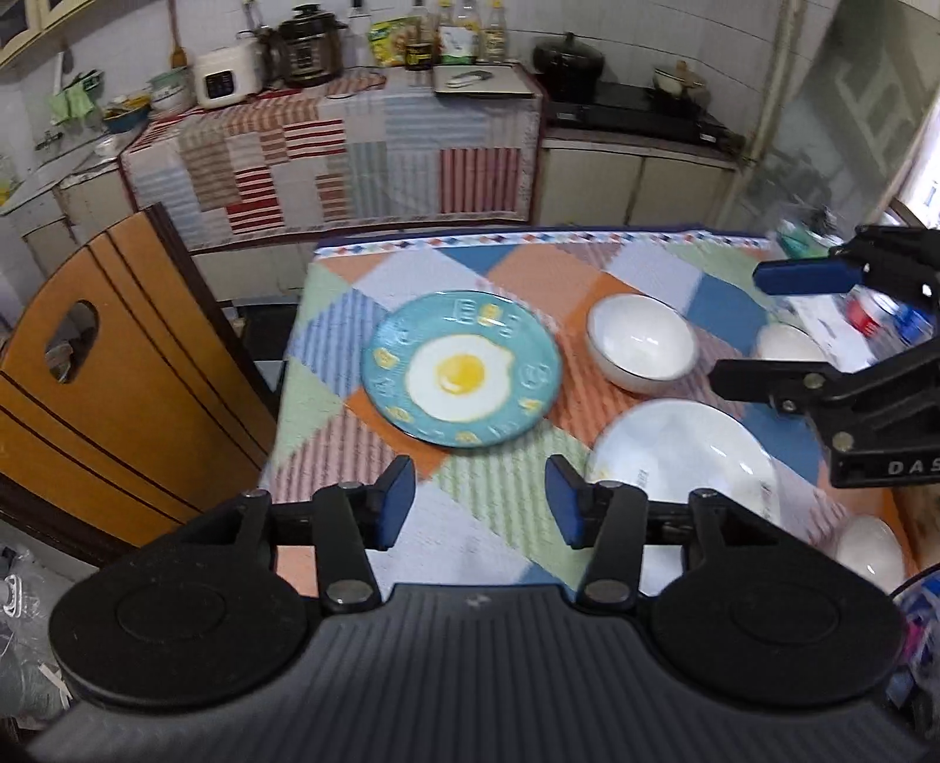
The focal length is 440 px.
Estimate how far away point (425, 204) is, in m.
1.312
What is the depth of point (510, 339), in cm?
48.1
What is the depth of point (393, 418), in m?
0.399
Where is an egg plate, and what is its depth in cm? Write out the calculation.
Position in the image: (462, 369)
Edges: (362, 369), (561, 369)
Apparent size = 561 - 362 = 199 px
True size ≈ 19.9 cm
Distance = focal length * true size / apparent size = 440 * 19.9 / 199 = 44.0 cm
